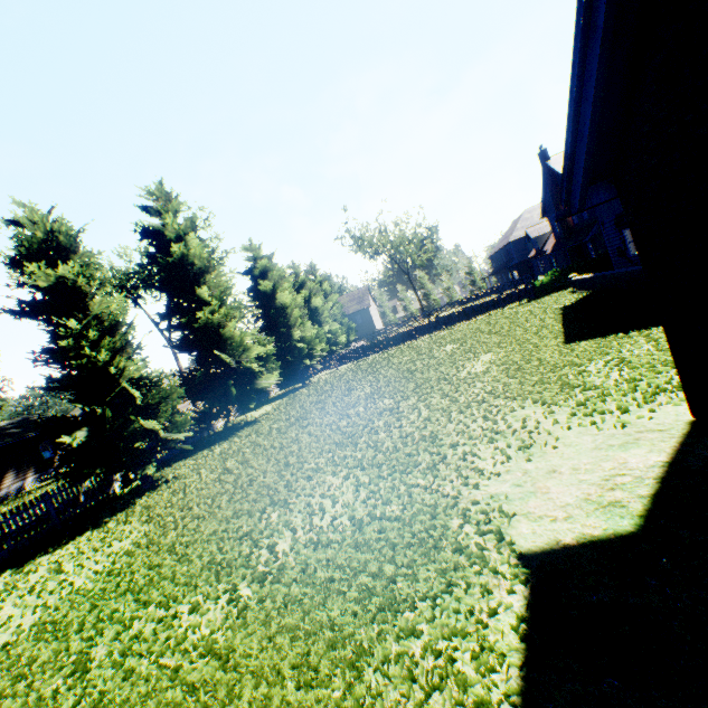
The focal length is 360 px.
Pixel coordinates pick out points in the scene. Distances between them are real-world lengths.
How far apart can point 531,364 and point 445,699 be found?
8.96m

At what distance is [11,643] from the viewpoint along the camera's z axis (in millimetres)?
5612

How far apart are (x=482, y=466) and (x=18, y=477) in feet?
129

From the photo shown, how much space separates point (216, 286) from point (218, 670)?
19.1 m

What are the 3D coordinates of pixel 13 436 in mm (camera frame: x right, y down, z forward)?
(-28474, 6931, 30012)

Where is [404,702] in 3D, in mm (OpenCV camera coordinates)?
(364, 2537, 2613)

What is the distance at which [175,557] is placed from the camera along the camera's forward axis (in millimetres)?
6414

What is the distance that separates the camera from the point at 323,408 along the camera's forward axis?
50.5 ft

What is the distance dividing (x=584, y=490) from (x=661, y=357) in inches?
186

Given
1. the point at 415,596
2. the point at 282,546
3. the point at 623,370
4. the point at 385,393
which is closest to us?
the point at 415,596

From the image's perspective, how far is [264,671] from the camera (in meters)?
3.33

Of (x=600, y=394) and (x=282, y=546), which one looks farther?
(x=600, y=394)

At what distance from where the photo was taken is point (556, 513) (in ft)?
13.2

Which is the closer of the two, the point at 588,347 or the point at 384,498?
the point at 384,498

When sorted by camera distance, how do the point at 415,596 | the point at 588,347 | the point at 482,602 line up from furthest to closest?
the point at 588,347, the point at 415,596, the point at 482,602

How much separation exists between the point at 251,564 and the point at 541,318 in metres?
17.1

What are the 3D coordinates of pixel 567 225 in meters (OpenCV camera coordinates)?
(20.22, -12.18, 33.83)

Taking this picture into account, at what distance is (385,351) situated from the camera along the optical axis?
3078cm

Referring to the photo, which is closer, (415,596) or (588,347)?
(415,596)

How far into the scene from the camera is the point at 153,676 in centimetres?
387

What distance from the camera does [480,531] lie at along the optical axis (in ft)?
13.5

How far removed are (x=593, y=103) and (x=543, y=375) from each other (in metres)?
6.25

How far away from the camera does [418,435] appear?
8.03 metres
